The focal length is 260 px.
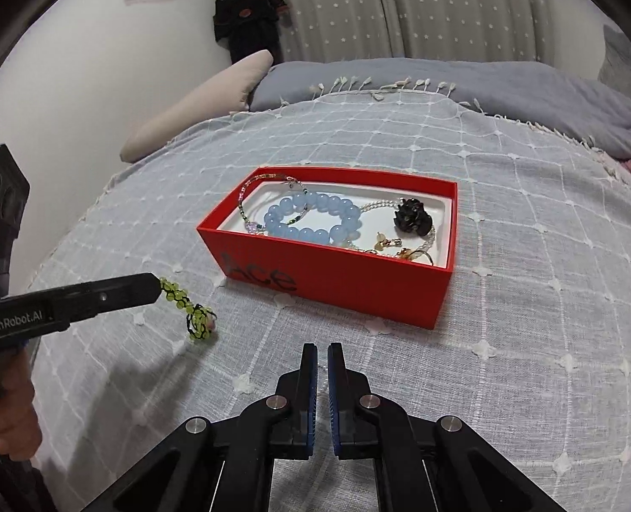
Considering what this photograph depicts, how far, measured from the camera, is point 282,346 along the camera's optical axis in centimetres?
16.8

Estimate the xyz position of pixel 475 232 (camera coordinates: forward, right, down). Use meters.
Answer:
(0.203, 0.143, -0.024)

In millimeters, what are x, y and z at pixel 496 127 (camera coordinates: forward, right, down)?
(346, 319, -244)

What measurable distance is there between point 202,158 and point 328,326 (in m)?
0.503

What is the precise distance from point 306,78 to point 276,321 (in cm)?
76.6

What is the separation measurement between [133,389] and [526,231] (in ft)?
1.258

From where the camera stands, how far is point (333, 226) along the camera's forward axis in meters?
0.180

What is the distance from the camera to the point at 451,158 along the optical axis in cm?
30.2

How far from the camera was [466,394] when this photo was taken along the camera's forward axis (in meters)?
0.116

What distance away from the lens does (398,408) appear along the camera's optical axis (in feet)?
0.226

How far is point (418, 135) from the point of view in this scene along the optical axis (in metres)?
0.376

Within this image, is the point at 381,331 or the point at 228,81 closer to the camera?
the point at 381,331

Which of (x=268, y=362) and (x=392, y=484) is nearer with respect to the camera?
(x=392, y=484)

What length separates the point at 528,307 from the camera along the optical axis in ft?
0.464

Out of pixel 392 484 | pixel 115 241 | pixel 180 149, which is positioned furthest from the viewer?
pixel 180 149

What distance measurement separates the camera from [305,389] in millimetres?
83

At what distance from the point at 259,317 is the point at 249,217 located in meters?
0.083
